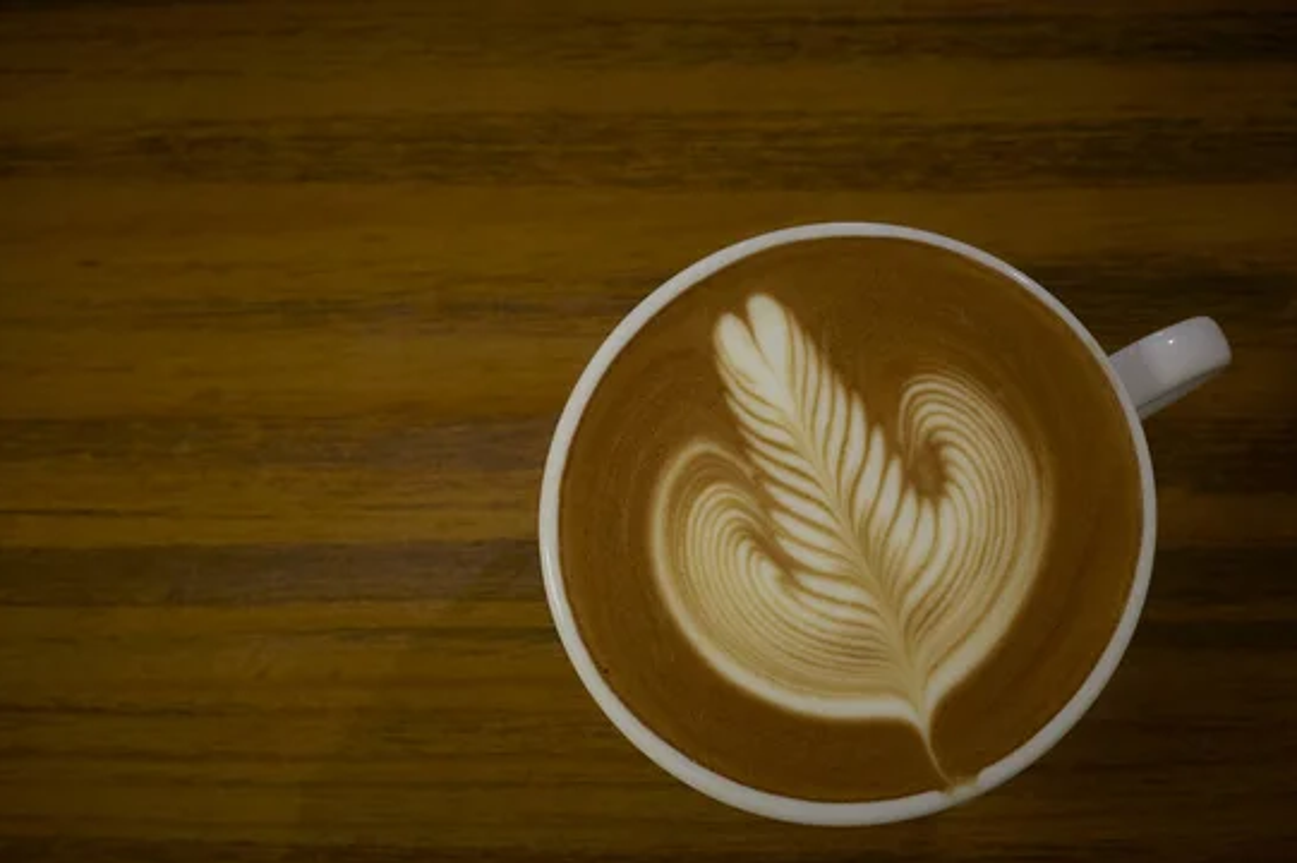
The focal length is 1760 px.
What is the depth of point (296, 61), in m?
0.321
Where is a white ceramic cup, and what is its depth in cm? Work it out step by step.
Location: (1135, 391)
Opposite edges: (583, 674), (1226, 348)
Span in the image = sqrt((1226 - 583)**2 + (674 - 348)**2) = 721 px
Actual span ~ 11.3 cm
Depth = focal length * actual span / span in the image = 1760 * 11.3 / 721 = 27.6 cm
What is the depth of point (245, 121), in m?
0.318
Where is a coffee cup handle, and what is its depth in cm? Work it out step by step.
Location: (1171, 363)
Opposite edges: (1125, 389), (1223, 334)
Span in the image = sqrt((1223 - 1125)**2 + (389 - 334)**2) = 112 px
Actual span ~ 1.8 cm
Depth = focal length * actual span / span in the image = 1760 * 1.8 / 112 = 28.3 cm
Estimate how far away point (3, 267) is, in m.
0.313
